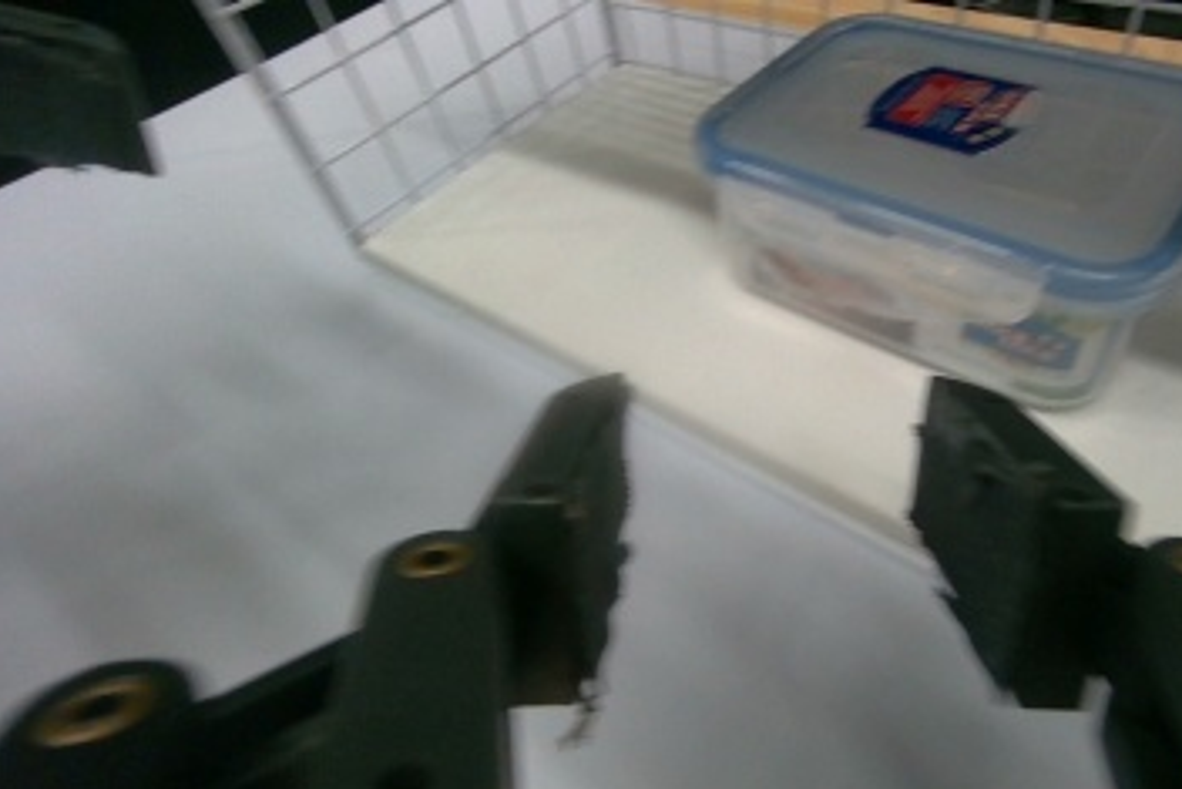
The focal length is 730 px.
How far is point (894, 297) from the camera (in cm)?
18.2
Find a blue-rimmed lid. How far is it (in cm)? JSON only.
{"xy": [1059, 152], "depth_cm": 16.8}
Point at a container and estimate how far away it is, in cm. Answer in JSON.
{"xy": [985, 186], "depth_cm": 16.4}
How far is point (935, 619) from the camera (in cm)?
16.8
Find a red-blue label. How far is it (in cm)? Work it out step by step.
Location: (945, 109)
Edge pixels: (884, 94), (1009, 122)
Apparent size = sqrt((1009 - 884)**2 + (122 - 94)**2) = 128 px
Physical size ~ 3.4 cm
Depth = focal length * physical size / apparent size = 730 * 3.4 / 128 = 19.4 cm
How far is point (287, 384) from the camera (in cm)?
24.8
